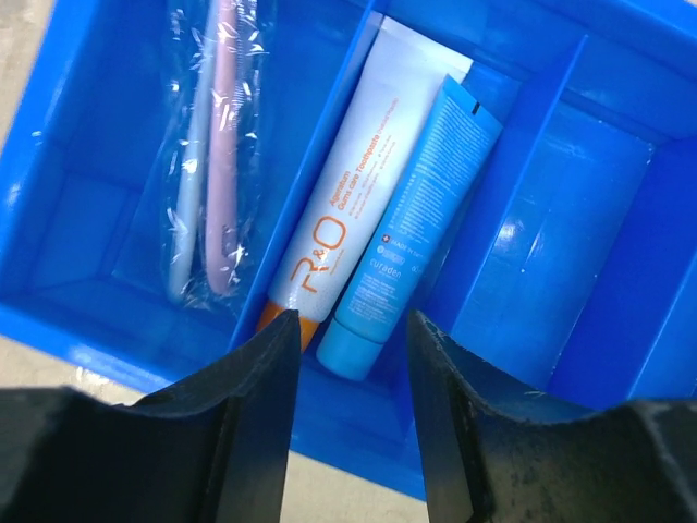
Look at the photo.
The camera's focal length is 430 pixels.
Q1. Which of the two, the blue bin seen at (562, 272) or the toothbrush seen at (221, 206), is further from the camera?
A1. blue bin

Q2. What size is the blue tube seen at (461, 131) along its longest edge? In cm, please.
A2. 14.8

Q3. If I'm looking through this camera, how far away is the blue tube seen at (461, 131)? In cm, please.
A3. 20.9

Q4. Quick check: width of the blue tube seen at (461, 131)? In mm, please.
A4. 31

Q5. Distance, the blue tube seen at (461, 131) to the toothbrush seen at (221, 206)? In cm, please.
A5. 12.0

